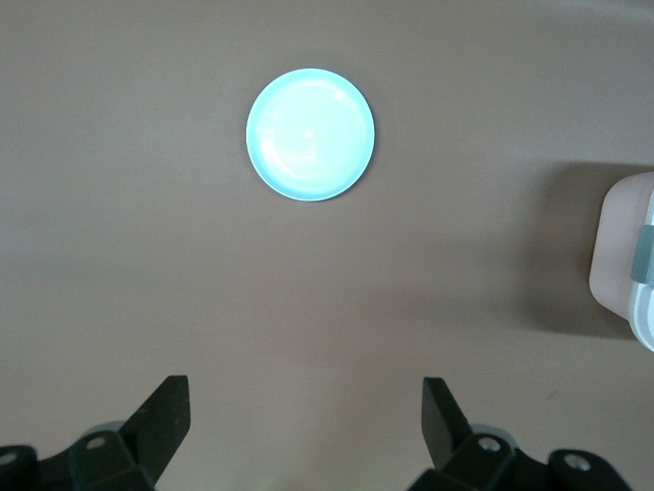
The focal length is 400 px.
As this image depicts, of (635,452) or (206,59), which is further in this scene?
(635,452)

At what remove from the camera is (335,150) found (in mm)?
578

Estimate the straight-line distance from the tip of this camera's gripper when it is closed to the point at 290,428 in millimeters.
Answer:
549

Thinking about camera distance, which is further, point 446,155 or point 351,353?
point 351,353

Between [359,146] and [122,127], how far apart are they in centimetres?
36.2

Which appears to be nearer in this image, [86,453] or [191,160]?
[86,453]

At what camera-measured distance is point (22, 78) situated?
1.963 feet

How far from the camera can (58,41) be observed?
587 mm

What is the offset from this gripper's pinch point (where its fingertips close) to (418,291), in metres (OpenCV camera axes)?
(0.146, 0.001, 0.444)

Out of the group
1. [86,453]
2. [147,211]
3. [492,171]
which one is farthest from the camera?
[147,211]

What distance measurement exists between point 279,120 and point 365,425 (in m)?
0.499

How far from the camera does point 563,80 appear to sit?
21.64 inches

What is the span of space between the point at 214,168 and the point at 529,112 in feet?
1.534

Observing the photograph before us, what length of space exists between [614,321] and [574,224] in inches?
6.45

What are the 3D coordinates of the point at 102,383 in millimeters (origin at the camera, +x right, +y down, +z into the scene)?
(-387, 226, 668)

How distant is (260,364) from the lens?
0.644 meters

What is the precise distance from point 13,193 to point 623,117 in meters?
0.926

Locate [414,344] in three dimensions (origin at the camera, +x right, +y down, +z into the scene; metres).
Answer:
(0.132, 0.148, 0.622)

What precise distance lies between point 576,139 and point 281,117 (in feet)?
1.393

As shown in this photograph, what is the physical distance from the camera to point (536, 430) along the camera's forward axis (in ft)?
2.068

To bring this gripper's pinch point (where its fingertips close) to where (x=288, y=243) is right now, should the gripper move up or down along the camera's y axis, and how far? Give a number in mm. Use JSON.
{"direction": "up", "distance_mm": 71}

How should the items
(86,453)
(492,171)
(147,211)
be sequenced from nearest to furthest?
(86,453), (492,171), (147,211)

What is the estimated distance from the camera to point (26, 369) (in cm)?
67.3

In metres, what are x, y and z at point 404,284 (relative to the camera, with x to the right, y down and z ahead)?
(0.113, 0.054, 0.609)

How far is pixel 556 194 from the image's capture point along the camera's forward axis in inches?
22.59

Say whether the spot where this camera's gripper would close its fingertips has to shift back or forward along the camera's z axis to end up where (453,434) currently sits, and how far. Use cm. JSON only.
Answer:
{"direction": "back", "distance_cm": 4.9}

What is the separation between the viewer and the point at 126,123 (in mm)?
598
